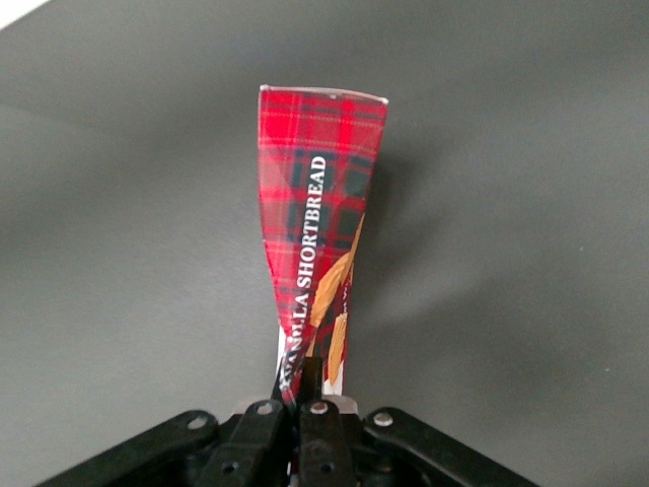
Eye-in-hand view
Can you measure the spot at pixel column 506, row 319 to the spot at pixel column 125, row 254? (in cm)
23.8
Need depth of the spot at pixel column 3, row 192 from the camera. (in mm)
254
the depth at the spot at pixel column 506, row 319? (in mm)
231
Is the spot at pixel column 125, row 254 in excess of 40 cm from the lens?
no
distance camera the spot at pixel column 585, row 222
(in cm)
22.5
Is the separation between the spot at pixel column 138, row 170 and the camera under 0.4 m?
yes
